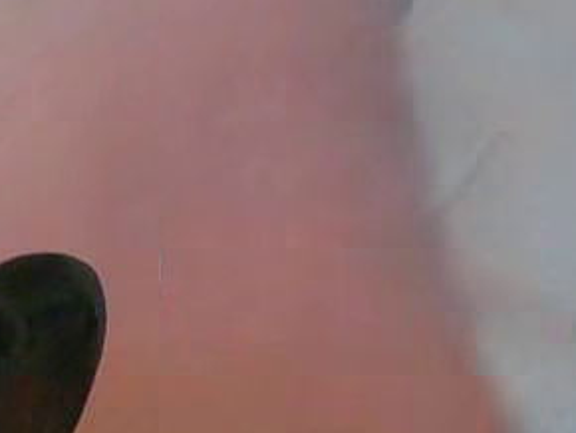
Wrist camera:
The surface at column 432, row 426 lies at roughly 19.9 cm from the camera.
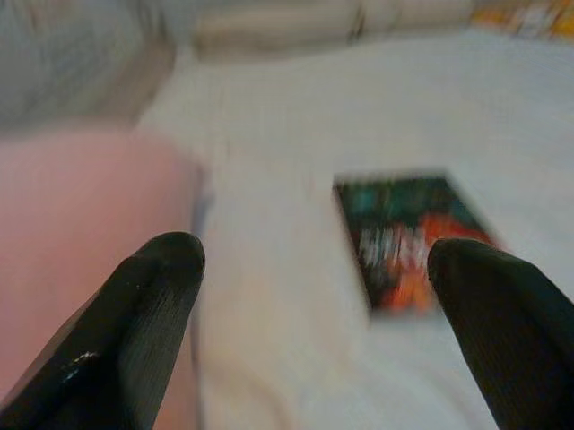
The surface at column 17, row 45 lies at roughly 52.1 cm from the camera.
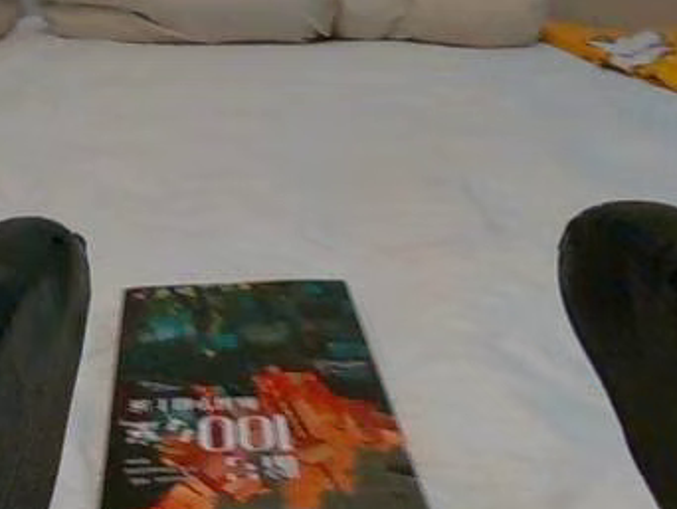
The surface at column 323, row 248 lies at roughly 61.4 cm from the camera.
